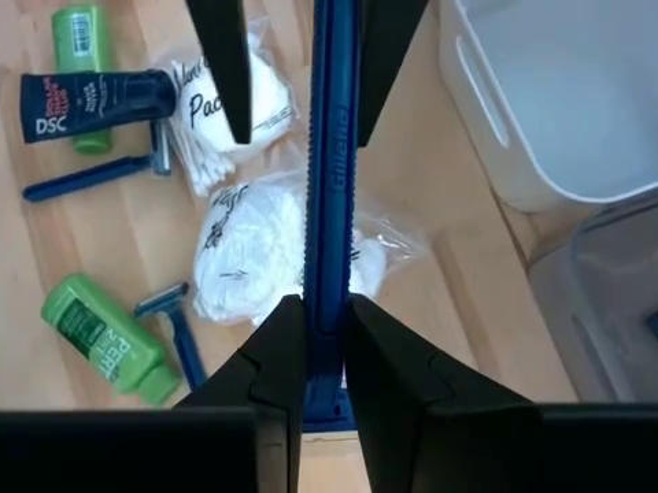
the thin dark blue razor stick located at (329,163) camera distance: 9.9 centimetres
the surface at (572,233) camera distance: 25.8 centimetres
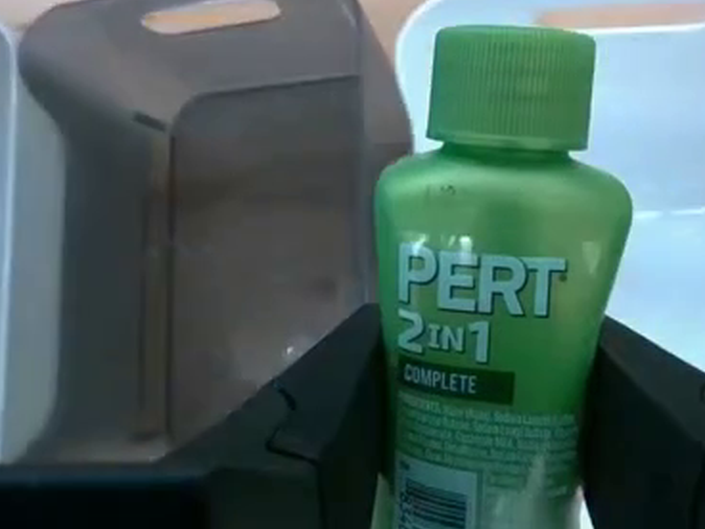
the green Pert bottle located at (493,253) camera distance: 7.9 centimetres
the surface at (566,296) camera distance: 7.8 centimetres
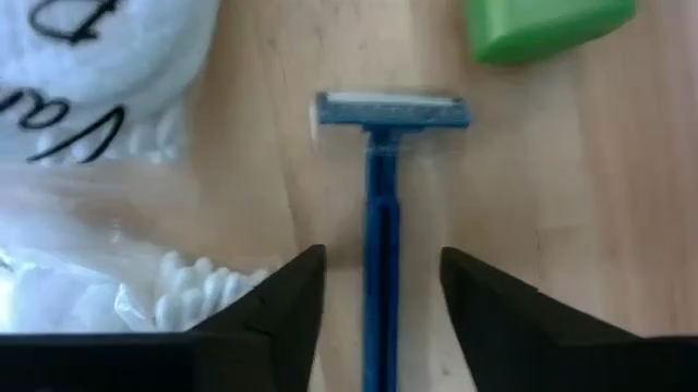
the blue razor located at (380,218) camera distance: 10.6 centimetres
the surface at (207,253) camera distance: 11.2 centimetres
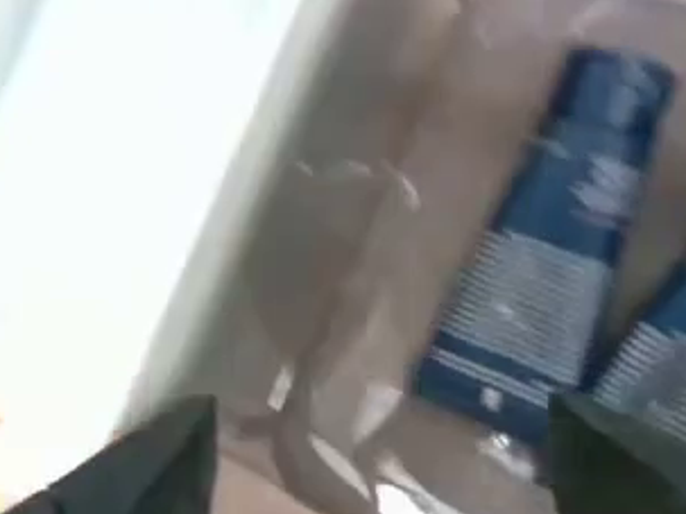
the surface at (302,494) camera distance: 22.5 centimetres
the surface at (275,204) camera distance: 18.0 centimetres
